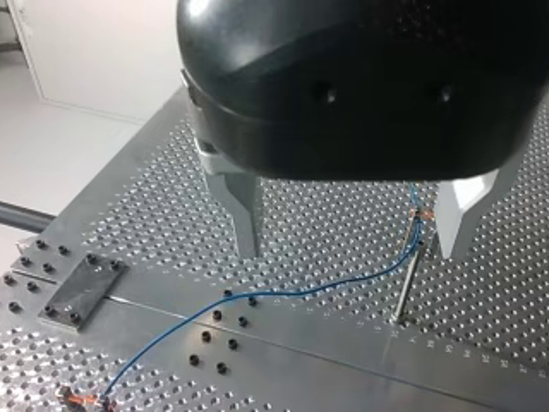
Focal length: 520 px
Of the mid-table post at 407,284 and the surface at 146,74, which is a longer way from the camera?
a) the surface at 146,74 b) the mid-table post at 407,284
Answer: a) the surface at 146,74
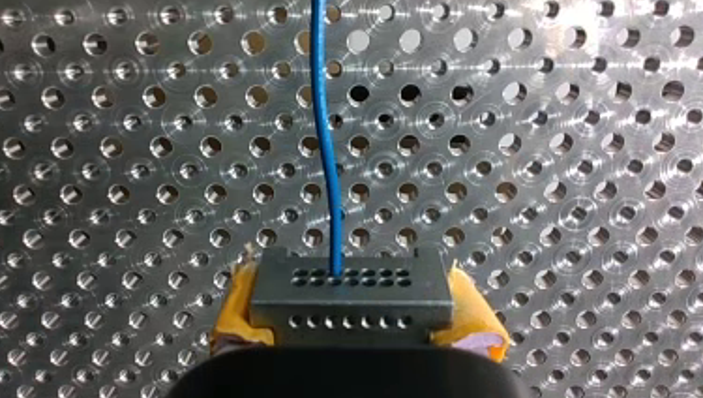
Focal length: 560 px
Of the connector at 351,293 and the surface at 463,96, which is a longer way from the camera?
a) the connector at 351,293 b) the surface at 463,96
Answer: b) the surface at 463,96
